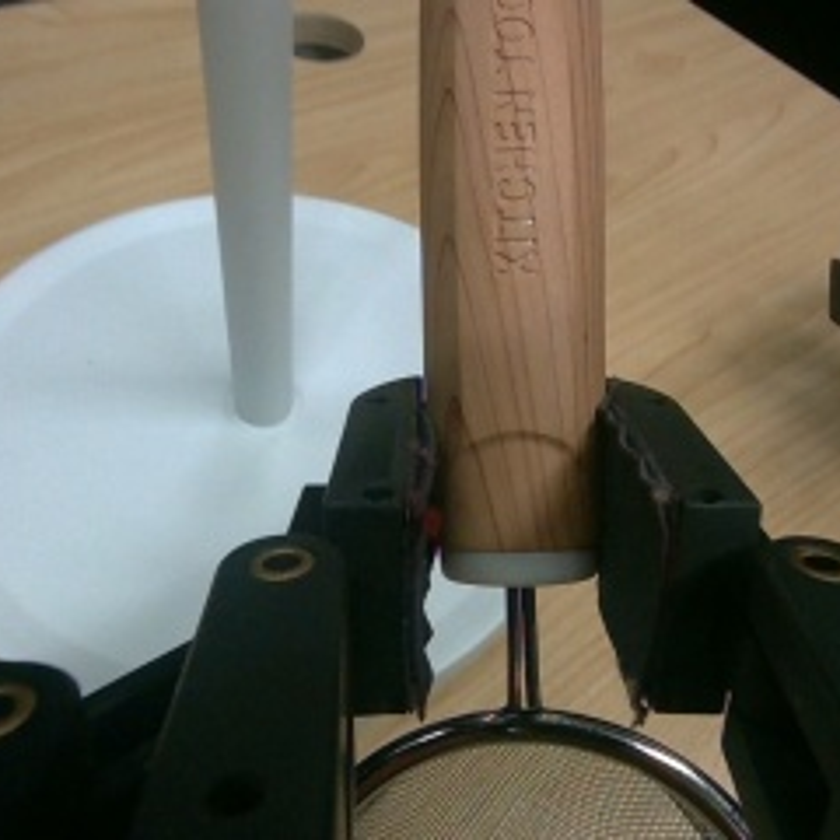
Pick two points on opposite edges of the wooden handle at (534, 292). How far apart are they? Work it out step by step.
True span ≈ 2.3 cm
Edges: (425, 292), (600, 292)
Span in pixels = 600 - 425 = 175 px
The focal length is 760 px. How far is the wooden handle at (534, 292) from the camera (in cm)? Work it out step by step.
Depth = focal length * true span / span in pixels = 760 * 2.3 / 175 = 10.0 cm
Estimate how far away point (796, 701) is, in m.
0.062
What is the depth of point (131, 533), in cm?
21.9
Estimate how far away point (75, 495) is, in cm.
22.4
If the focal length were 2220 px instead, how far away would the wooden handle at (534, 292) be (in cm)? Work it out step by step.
Depth = focal length * true span / span in pixels = 2220 * 2.3 / 175 = 29.2 cm
